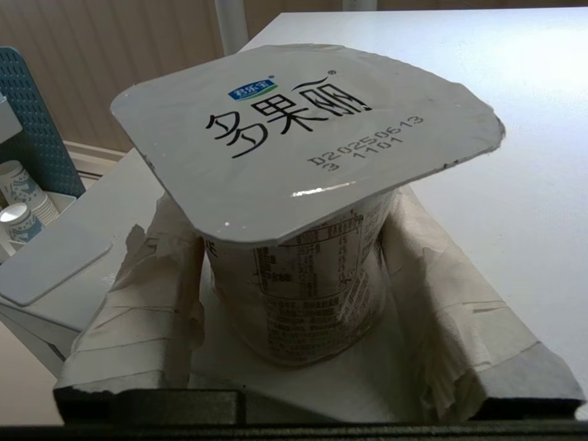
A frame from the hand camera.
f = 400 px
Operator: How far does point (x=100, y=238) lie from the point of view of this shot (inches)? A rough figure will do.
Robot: That's 5 in.
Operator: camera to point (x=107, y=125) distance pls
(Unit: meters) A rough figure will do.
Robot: It's about 1.00 m away.
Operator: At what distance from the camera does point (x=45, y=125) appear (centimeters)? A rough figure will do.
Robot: Approximately 67 cm.
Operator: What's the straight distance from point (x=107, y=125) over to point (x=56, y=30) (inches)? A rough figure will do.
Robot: Estimated: 9 in.
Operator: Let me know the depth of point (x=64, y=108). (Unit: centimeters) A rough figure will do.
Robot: Looks like 103 cm.
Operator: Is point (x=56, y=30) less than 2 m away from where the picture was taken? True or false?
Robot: True
